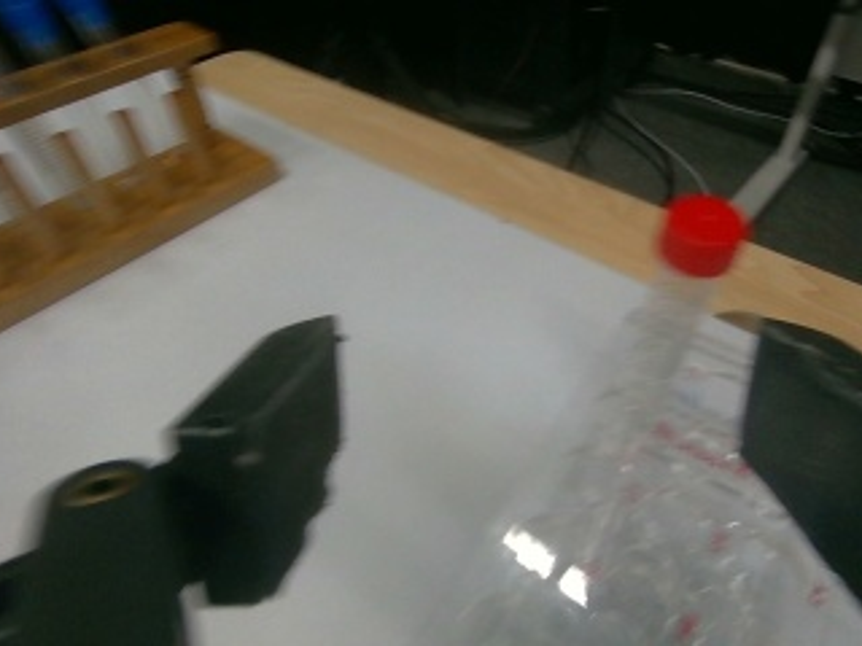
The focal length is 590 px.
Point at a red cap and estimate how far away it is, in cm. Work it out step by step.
Pixel: (704, 227)
Edge pixels: (661, 236), (744, 236)
Span in pixels = 744 − 661 = 83 px
Physical span ≈ 2.0 cm
Depth = focal length × physical span / span in pixels = 590 × 2.0 / 83 = 14.2 cm
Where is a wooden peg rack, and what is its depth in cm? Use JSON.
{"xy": [6, 270], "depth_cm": 30.1}
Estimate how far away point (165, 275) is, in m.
0.322
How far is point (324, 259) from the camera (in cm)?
33.0
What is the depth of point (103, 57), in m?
0.311
